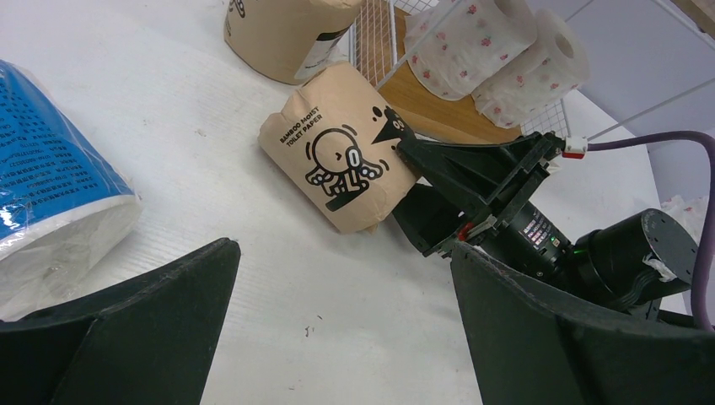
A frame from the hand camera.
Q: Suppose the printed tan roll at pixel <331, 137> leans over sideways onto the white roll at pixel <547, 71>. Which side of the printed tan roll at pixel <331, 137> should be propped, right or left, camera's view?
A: Right
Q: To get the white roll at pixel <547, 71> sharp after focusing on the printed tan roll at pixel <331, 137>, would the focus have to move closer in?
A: No
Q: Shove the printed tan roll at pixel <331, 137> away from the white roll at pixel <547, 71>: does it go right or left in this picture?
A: Left
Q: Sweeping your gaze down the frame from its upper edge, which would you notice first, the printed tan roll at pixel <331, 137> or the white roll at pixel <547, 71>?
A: The white roll
